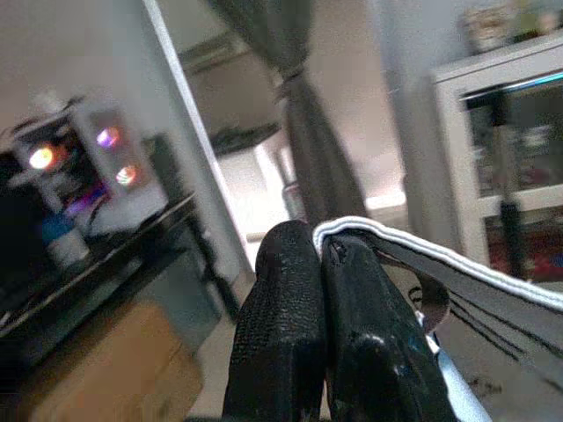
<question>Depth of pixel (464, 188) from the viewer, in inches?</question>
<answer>39 in.</answer>
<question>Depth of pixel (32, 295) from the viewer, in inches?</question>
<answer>34 in.</answer>
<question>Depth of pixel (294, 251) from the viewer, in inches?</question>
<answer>3 in.</answer>
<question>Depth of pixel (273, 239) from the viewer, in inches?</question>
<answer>3 in.</answer>
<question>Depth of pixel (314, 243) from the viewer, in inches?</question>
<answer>3 in.</answer>
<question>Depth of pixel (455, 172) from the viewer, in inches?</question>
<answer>39 in.</answer>
